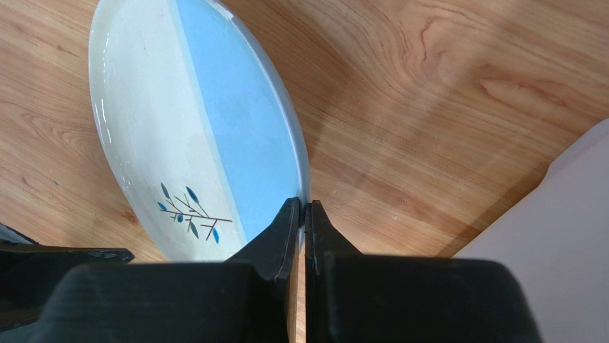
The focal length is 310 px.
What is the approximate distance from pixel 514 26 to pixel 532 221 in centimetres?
10.3

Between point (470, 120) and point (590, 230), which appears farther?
point (470, 120)

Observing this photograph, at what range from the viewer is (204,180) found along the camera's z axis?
0.674 feet

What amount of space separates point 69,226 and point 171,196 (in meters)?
0.198

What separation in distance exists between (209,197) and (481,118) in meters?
0.179

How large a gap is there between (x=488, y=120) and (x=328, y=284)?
189 millimetres

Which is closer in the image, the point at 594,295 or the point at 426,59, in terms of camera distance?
the point at 594,295

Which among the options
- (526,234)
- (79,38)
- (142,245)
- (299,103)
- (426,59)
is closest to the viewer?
(526,234)

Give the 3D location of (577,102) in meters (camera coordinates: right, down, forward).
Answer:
(0.151, -0.038, 0.170)

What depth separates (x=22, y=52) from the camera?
0.253 metres

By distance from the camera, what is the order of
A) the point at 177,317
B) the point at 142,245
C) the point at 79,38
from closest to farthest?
the point at 177,317 → the point at 79,38 → the point at 142,245

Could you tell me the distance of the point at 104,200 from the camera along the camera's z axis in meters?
0.303

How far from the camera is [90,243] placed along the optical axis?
13.29 inches

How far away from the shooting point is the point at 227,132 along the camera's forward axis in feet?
0.602

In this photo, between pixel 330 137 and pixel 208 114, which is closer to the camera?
pixel 208 114

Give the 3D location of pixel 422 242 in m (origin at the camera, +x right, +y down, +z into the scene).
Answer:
(0.088, 0.053, 0.231)

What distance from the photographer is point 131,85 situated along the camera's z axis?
0.652 ft

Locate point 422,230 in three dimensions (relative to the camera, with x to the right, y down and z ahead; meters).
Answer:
(0.086, 0.043, 0.227)

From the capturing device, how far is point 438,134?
196 mm

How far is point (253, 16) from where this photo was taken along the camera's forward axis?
19.4cm

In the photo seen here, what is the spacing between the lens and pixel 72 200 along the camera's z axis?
31.6cm

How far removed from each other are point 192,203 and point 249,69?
10.9 cm

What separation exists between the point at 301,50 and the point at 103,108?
0.475 ft
